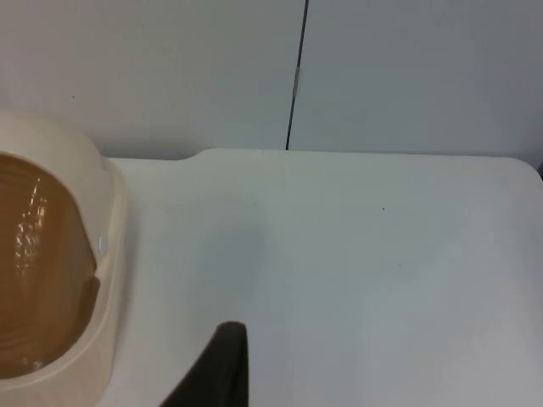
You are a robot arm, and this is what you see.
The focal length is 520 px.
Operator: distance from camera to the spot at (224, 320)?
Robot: 566 mm.
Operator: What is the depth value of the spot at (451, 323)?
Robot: 587 mm.
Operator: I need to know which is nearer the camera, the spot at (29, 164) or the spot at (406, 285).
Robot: The spot at (29, 164).
